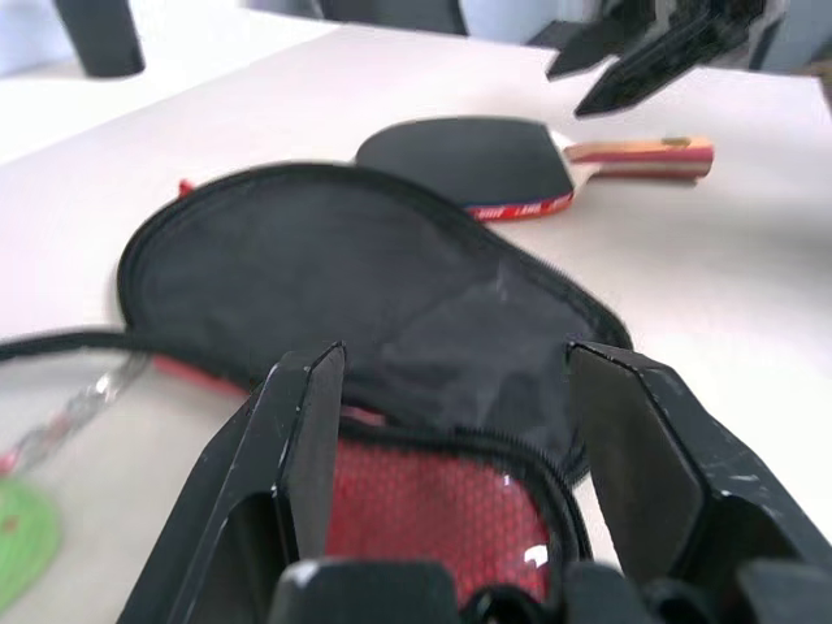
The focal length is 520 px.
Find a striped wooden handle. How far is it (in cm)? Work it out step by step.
Location: (685, 156)
Edges: (568, 158), (713, 158)
Apparent size = 713 - 568 = 145 px
Physical size ≈ 9.7 cm
Distance = focal length * physical size / apparent size = 520 * 9.7 / 145 = 34.8 cm
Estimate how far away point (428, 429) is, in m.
0.185
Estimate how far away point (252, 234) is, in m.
0.287
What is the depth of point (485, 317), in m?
0.250
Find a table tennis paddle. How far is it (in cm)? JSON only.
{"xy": [503, 168], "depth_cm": 36.4}
